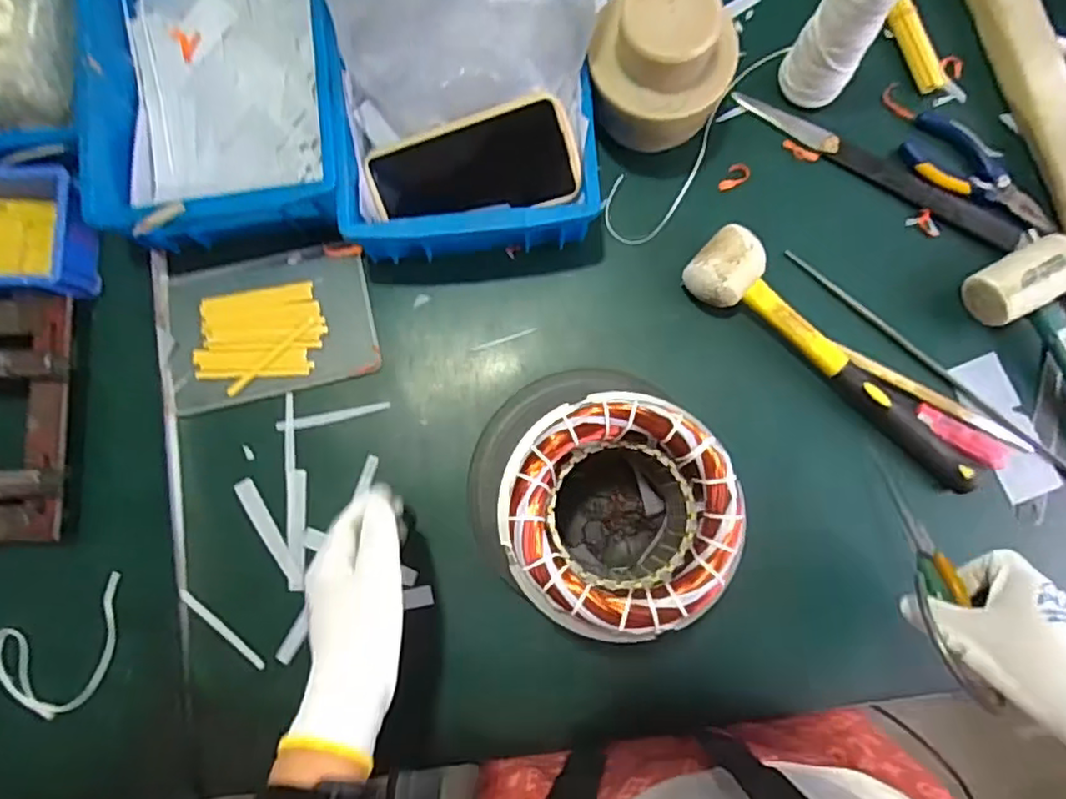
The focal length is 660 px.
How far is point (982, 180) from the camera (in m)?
0.551
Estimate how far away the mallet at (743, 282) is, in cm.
52.8
